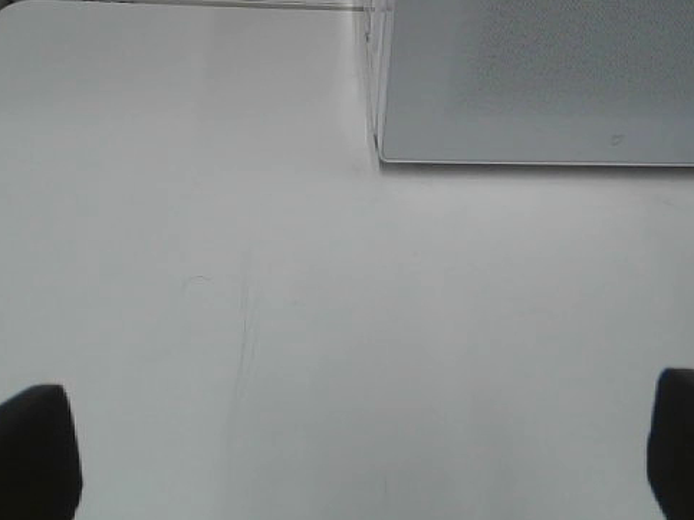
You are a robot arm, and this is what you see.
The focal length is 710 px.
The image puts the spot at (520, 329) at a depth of 17.6 inches.
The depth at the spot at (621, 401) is 16.3 inches.
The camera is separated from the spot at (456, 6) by 17.0 inches.
